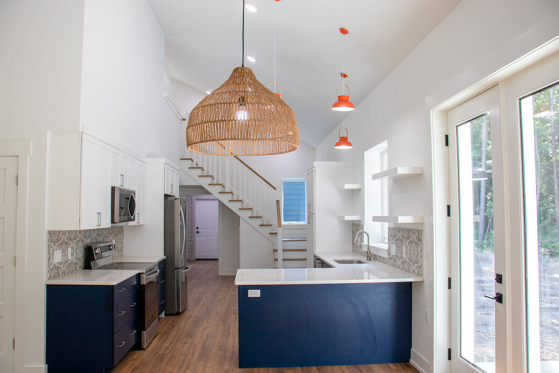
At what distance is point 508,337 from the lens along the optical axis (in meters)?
2.29

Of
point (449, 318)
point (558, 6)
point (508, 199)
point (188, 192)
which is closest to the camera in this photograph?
point (558, 6)

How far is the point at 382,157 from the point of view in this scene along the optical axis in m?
4.88

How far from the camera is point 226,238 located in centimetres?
847

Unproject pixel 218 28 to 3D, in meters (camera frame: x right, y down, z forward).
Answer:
(-0.87, -2.24, 5.09)

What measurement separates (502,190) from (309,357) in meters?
2.22

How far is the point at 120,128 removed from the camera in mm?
4195

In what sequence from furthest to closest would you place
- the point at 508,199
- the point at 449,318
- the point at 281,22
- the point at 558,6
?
the point at 281,22, the point at 449,318, the point at 508,199, the point at 558,6

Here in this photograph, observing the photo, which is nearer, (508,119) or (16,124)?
(508,119)

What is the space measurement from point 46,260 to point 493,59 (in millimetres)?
3747

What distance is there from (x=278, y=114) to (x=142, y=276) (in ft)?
8.40

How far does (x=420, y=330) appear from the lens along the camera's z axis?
332cm

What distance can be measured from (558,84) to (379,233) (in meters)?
3.29

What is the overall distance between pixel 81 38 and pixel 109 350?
2.81 m

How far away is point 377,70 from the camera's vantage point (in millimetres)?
4117

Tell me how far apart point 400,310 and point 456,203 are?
1.22 metres

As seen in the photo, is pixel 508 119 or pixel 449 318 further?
pixel 449 318

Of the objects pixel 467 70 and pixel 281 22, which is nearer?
pixel 467 70

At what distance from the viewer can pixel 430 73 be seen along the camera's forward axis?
3121mm

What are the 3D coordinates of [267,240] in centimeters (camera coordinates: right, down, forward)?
(-26, 114, 765)

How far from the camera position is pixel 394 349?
347 cm

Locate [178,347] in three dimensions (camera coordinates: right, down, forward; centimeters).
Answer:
(-109, 175, 390)

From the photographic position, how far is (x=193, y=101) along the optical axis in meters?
9.19
